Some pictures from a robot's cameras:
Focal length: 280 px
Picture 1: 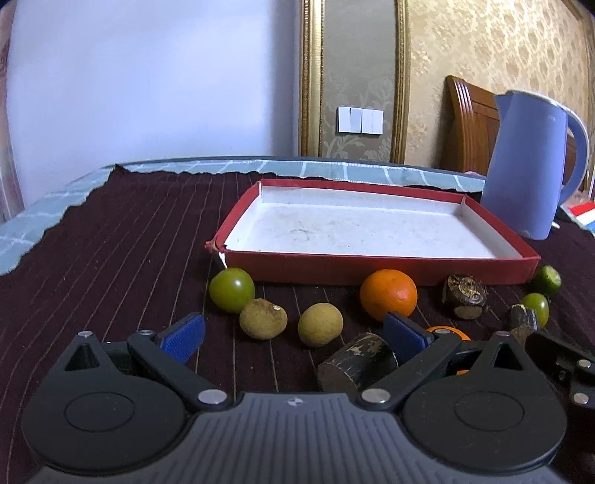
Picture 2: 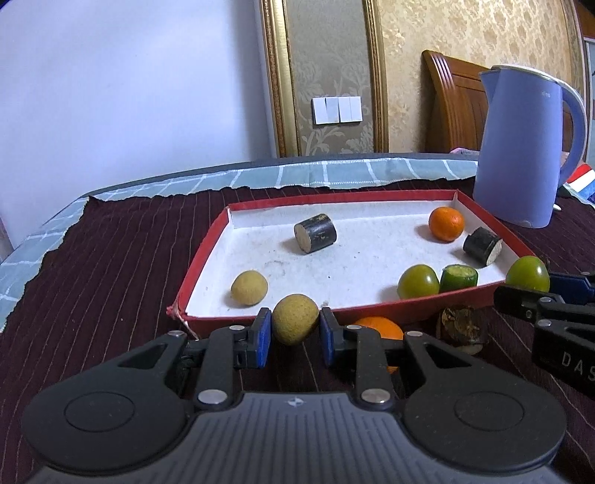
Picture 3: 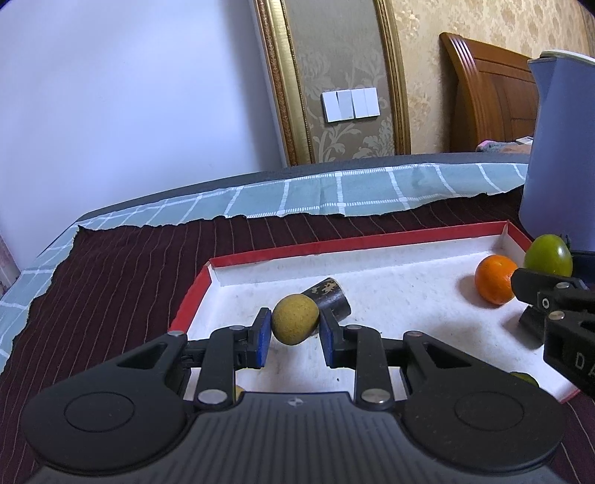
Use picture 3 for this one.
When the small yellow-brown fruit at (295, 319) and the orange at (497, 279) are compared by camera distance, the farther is the orange.
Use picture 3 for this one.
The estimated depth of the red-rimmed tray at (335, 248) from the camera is 25.2 centimetres.
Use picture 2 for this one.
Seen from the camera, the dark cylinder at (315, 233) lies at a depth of 27.9 centimetres.
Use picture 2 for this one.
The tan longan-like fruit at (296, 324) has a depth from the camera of 13.8 centimetres.
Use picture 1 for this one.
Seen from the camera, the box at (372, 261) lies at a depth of 20.6 centimetres.
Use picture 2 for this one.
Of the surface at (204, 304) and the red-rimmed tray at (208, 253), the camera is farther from the red-rimmed tray at (208, 253).
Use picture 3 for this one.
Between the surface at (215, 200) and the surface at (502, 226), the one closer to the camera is the surface at (502, 226).
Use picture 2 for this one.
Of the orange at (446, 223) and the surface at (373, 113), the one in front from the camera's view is the orange at (446, 223).
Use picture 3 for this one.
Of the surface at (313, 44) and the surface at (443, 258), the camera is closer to the surface at (443, 258).
